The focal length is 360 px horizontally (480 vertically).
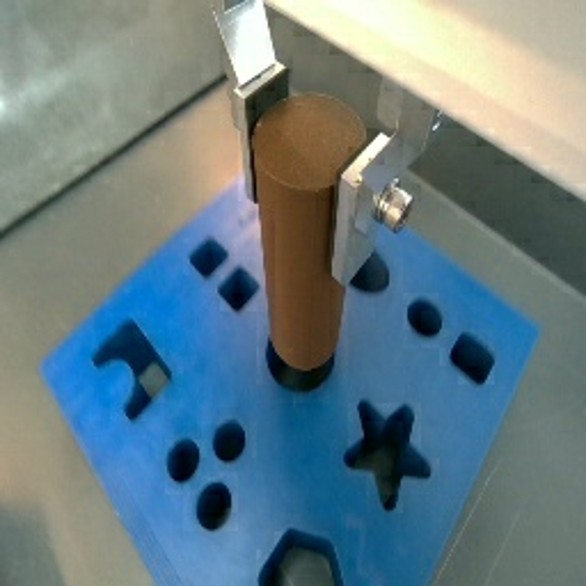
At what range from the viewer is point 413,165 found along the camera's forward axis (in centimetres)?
35.9

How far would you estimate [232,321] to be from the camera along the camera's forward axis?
236 mm

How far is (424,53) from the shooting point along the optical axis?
7.6cm

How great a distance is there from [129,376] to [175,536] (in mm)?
79

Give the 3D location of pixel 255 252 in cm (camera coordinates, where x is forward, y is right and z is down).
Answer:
(26.1, -2.3, -2.2)

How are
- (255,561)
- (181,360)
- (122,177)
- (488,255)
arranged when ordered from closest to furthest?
(255,561), (181,360), (488,255), (122,177)

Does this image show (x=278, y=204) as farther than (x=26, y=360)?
No

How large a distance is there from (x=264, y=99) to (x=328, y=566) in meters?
0.188

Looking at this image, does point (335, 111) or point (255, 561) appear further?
point (255, 561)

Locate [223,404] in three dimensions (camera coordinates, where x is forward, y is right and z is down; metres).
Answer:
(0.211, -0.037, 0.049)

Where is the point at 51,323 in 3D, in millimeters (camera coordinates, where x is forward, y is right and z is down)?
(299, -198, 20)

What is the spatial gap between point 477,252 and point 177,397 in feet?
0.876

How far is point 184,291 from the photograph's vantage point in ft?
0.814

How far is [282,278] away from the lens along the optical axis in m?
0.142

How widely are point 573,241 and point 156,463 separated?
1.071ft

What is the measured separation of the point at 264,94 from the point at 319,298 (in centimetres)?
6.2

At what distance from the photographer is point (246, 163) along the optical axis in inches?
5.35

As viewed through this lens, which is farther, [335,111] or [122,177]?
[122,177]

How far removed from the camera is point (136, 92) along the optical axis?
39.9 cm

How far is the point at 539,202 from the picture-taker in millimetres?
286

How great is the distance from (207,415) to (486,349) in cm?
17.4

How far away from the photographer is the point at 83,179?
14.86 inches

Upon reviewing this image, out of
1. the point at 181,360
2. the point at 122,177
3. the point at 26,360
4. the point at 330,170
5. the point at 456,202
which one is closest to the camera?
the point at 330,170
